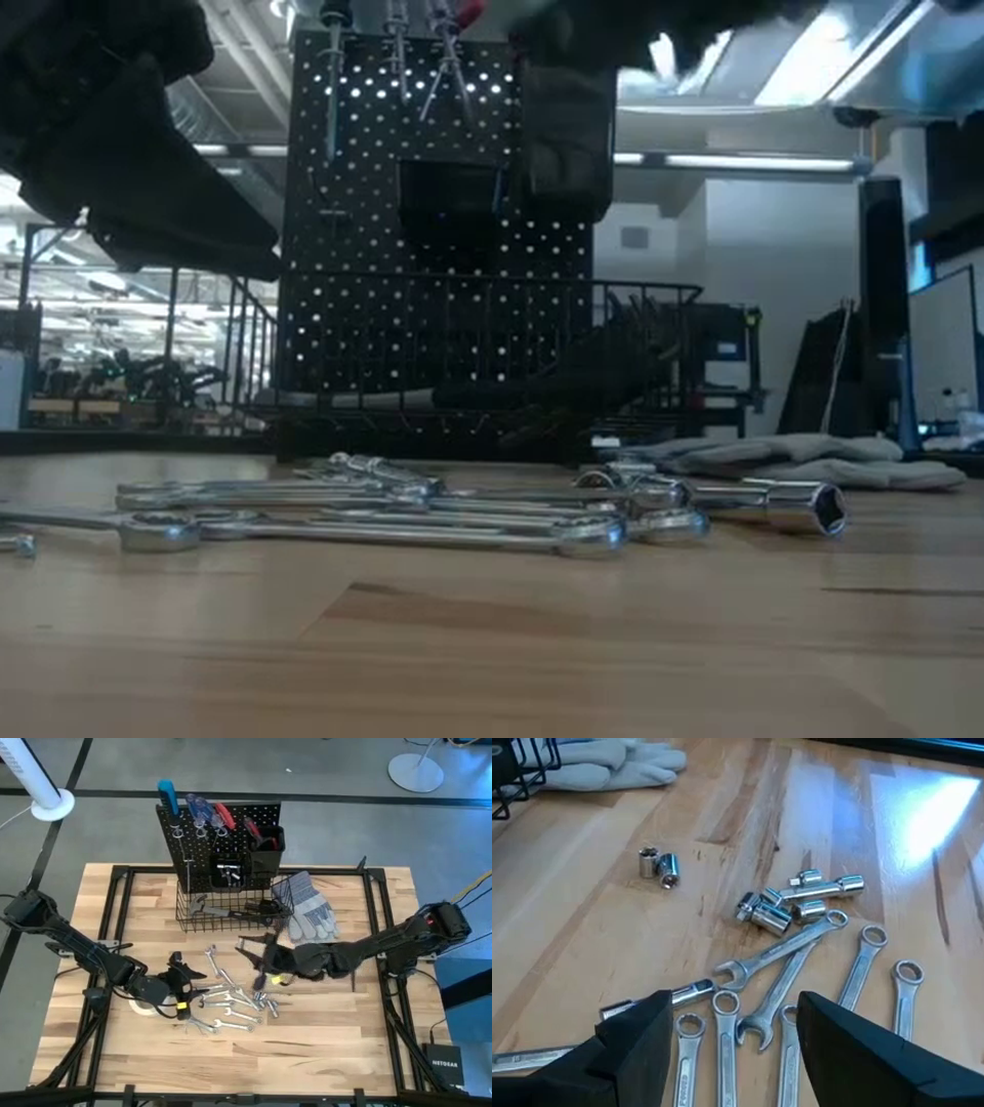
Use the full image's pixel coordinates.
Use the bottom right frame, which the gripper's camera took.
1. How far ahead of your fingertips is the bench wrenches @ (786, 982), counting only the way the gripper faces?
Roughly 12.3 cm ahead of the tips.
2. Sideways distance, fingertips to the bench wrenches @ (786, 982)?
About 5.1 cm to the right.
